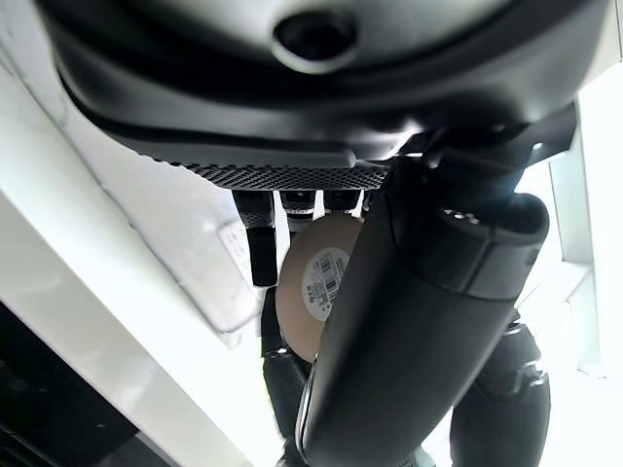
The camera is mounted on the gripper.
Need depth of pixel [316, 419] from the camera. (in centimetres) 9.3 cm, roughly.
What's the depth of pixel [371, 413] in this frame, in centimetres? Pixel [371, 413] sits about 8.3 cm away.
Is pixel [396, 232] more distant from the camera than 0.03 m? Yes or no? Yes
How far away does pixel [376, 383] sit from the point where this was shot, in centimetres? It's roughly 7.8 cm from the lens.
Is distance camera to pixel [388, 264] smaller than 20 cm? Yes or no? Yes
